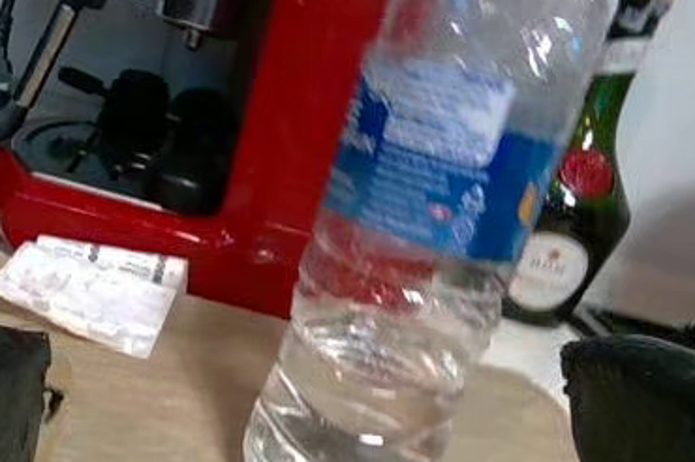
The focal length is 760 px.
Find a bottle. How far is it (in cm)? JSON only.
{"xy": [474, 72], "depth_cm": 19.0}
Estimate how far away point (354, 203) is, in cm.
21.2
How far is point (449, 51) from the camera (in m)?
0.19
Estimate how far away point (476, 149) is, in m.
0.19
